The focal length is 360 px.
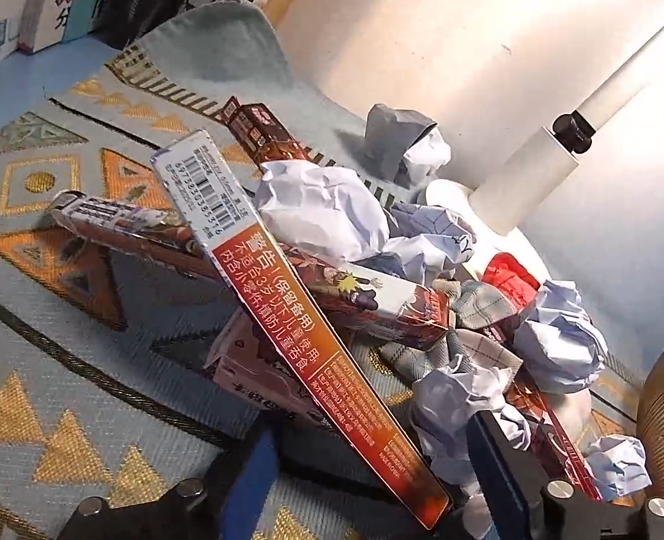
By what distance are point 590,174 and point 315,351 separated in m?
0.39

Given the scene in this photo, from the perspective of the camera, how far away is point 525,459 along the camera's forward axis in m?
0.07

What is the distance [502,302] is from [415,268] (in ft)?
0.17

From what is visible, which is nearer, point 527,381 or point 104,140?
point 527,381

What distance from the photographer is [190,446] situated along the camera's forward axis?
0.345 feet

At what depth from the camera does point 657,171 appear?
283 millimetres

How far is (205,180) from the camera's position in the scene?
0.10m

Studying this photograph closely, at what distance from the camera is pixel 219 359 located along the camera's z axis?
118mm

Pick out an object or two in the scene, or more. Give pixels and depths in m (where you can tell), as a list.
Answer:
- patterned mat (23, 342)
- long orange box (318, 330): 0.102 m

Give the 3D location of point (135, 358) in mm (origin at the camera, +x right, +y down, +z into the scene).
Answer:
(-73, 29, 116)

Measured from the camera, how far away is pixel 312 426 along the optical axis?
0.423 feet

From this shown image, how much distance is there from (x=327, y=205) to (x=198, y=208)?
6.3 centimetres

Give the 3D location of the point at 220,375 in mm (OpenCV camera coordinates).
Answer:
(-40, 36, 120)

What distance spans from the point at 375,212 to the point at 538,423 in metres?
0.12

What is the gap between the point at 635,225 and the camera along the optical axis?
1.088 feet

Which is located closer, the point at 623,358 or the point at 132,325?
the point at 132,325

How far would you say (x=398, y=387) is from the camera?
0.16m

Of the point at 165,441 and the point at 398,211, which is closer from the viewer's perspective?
the point at 165,441
